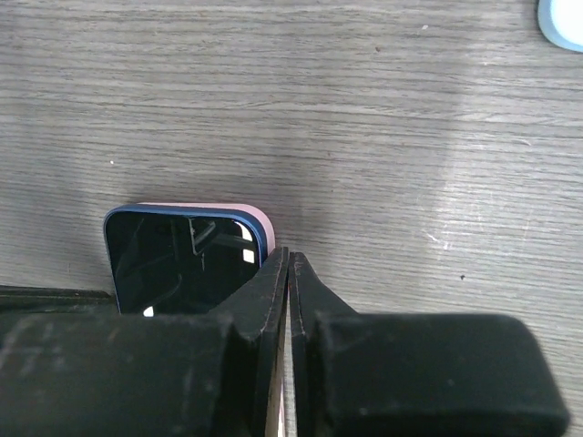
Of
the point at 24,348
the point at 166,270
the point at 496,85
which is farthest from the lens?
the point at 166,270

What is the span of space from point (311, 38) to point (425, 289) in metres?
0.113

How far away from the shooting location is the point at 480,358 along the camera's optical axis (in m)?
0.032

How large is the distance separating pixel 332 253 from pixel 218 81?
86mm

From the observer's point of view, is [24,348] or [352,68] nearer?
[24,348]

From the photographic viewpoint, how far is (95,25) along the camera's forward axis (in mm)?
144

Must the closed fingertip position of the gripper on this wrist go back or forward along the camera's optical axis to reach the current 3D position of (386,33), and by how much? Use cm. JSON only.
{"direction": "back", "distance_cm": 1.9}

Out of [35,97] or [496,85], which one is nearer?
[496,85]

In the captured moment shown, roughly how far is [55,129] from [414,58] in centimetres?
15.6

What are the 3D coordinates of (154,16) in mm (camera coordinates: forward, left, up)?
(140, 55, 80)

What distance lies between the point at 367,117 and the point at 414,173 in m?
0.029

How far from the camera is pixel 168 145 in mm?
154

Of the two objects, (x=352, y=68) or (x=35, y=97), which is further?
(x=35, y=97)

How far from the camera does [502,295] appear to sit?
151mm

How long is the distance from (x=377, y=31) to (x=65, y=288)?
7.43 inches

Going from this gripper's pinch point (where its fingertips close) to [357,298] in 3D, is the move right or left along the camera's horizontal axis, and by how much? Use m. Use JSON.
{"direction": "right", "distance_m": 0.032}

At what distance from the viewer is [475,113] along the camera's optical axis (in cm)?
13.4

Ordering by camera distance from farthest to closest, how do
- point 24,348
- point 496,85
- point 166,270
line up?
point 166,270
point 496,85
point 24,348

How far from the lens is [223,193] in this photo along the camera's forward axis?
156 millimetres

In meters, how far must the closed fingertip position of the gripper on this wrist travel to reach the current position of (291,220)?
0.018

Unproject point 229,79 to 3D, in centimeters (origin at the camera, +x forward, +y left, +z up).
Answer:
(14.3, 2.6, 5.6)

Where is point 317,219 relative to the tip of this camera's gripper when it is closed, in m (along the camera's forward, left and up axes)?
(0.004, -0.013, 0.017)

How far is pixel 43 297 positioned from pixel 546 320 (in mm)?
209

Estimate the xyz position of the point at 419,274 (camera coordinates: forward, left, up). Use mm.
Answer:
(154, -55, -24)

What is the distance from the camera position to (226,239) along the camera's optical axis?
144 millimetres

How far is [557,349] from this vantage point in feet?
0.505

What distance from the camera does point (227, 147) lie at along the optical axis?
151mm
